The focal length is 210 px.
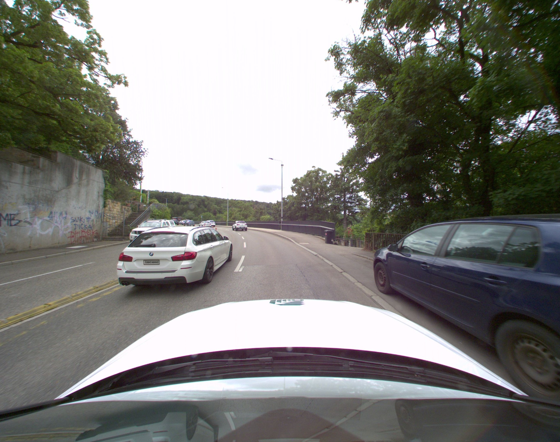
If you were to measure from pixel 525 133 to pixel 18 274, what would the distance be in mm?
13404

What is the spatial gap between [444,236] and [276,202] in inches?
1503

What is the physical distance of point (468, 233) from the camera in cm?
250

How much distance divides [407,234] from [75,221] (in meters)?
18.2

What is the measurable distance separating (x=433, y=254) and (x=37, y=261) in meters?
14.0

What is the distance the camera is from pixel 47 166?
454 inches

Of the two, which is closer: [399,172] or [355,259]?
[399,172]

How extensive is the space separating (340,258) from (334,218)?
894 inches

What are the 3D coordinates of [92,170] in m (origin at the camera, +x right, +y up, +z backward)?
(-13.30, 3.38, -14.57)

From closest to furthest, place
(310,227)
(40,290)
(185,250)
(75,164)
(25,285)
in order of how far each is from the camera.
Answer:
(185,250)
(40,290)
(25,285)
(75,164)
(310,227)

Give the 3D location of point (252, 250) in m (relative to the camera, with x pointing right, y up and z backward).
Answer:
(-1.74, -1.64, -11.42)

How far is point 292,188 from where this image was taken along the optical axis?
29.6m

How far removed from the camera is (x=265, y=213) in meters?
50.9

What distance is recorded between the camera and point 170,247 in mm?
3959

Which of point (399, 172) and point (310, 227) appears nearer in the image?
point (399, 172)

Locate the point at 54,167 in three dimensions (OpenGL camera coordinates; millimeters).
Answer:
(-13063, 2952, -11933)

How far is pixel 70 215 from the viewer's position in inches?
508

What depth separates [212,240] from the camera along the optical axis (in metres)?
6.18

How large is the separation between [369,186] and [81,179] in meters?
17.5

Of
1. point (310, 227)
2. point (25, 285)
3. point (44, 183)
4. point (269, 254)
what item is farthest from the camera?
point (310, 227)

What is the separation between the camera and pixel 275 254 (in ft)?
32.4

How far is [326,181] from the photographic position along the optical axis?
91.6 feet

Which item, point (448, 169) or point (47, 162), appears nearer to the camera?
point (448, 169)
